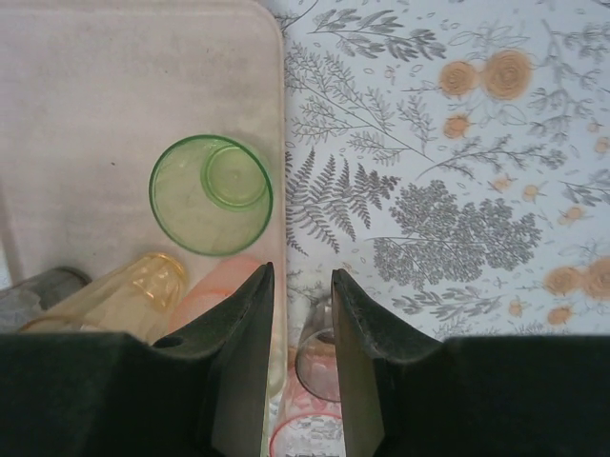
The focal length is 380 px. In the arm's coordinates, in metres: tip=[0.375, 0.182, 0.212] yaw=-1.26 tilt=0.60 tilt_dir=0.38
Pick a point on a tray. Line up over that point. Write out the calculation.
Tray: pixel (105, 85)
Where the gripper would land: (315, 190)
Error right in the image: about -0.179 m
Error up in the image: about 0.090 m
Image right, in the arm's axes = (cos(yaw), sin(yaw)) = (cos(-1.26), sin(-1.26)) = (0.306, -0.952)
Image up, in the arm's axes = (-sin(yaw), cos(yaw)) = (0.952, 0.306)
Move = error right * image right + error up * image up = -0.179 * (0.306, -0.952) + 0.090 * (0.952, 0.306) = (0.031, 0.198) m
Target = tip + move = (0.375, 0.182) + (0.031, 0.198) = (0.406, 0.380) m
Length of the move = sqrt(0.031^2 + 0.198^2) = 0.200 m
Lined up before moving (within 0.02 m)? 0.200 >= 0.02, so no
